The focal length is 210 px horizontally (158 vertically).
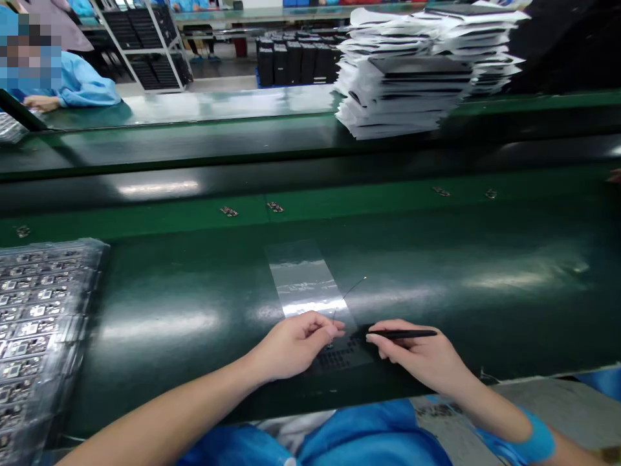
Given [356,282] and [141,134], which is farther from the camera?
[141,134]

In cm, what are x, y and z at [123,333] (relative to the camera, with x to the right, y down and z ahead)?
(-29.4, 21.2, 27.6)

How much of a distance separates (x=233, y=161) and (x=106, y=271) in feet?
1.665

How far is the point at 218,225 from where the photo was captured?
1.402ft

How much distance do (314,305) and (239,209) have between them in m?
0.319

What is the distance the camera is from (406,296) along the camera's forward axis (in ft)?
1.279

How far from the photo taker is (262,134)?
69.7 centimetres

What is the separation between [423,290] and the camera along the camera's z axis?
1.315ft

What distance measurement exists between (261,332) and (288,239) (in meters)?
0.223

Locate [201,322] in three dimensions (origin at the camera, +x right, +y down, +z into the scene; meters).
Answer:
(-0.175, 0.193, 0.304)

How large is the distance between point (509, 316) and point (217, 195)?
25.59 inches

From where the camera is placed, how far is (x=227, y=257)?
383 millimetres

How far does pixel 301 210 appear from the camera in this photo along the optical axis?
0.489m

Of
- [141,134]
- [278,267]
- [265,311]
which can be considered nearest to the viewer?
[265,311]

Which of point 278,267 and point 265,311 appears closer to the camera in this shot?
point 265,311

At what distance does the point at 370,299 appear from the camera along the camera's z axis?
14.76 inches

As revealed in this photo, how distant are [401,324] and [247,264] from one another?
26.7 cm

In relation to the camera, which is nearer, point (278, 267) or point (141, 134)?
point (278, 267)

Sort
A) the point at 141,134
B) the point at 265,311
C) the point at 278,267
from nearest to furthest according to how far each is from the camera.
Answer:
the point at 265,311
the point at 278,267
the point at 141,134

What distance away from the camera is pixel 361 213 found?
19.78 inches

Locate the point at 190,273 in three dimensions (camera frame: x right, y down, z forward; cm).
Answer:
(-22.5, 10.2, 35.3)

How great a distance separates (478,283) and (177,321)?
0.532 m

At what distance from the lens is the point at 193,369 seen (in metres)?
0.267
